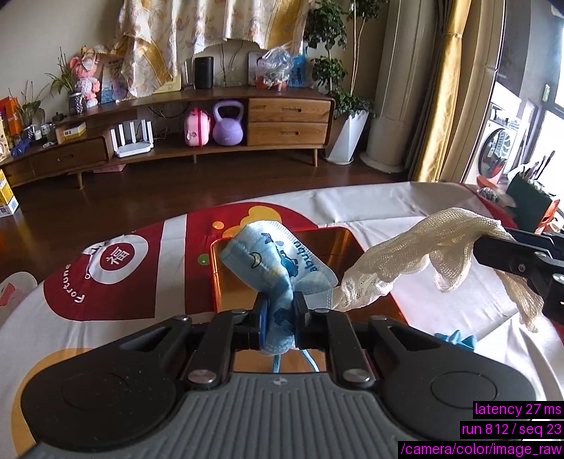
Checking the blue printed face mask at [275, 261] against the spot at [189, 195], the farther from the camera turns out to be the spot at [189, 195].
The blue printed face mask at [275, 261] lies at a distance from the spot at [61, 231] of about 57.0 in.
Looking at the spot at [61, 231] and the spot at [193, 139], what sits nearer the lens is the spot at [61, 231].
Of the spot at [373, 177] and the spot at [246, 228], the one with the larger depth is the spot at [373, 177].
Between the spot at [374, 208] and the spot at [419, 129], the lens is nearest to the spot at [374, 208].
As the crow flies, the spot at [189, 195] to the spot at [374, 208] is 43.0 in.
